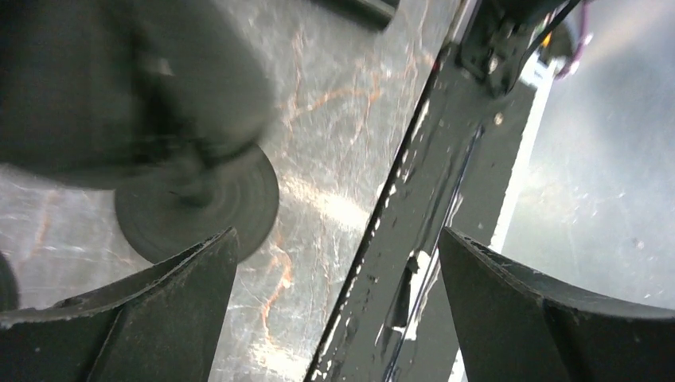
> Say whether the black stand at (224, 196) is less than 0.057 metres from the pincer tips. Return a boolean.
False
